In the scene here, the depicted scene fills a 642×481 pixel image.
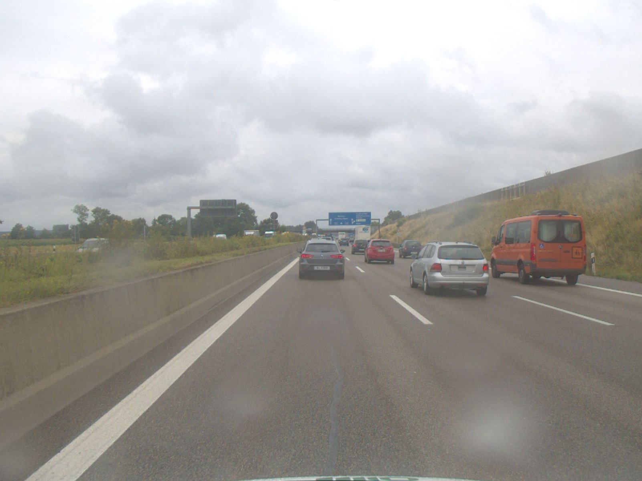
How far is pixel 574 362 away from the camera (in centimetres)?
811

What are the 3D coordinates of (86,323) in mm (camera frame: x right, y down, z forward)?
(-2354, 794, 6569)

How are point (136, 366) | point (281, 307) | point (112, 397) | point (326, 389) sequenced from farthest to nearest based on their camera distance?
point (281, 307), point (136, 366), point (326, 389), point (112, 397)

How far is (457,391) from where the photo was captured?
652 centimetres

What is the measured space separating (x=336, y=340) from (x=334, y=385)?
287 centimetres

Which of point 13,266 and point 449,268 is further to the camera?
point 449,268

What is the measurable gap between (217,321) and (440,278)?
6783mm

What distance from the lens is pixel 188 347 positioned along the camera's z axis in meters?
8.95

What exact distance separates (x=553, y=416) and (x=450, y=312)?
829 centimetres

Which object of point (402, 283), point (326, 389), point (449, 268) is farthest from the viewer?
point (402, 283)

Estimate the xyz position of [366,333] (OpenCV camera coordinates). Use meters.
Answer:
(0.73, 1.44, 10.54)

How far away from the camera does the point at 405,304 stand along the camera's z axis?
50.0 feet

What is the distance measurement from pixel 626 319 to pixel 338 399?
8.76 metres

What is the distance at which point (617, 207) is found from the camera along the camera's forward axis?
44.5 m

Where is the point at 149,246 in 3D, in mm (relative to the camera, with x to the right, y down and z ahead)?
(-4358, 147, 16586)

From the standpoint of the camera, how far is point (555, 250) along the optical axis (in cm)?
2096

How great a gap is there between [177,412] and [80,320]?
4.86ft

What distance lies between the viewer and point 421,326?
11.4 meters

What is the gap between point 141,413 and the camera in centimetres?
564

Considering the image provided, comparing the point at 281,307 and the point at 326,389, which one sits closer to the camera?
the point at 326,389

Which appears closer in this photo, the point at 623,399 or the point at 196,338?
the point at 623,399

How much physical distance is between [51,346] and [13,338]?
0.69 meters

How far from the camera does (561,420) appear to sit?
217 inches
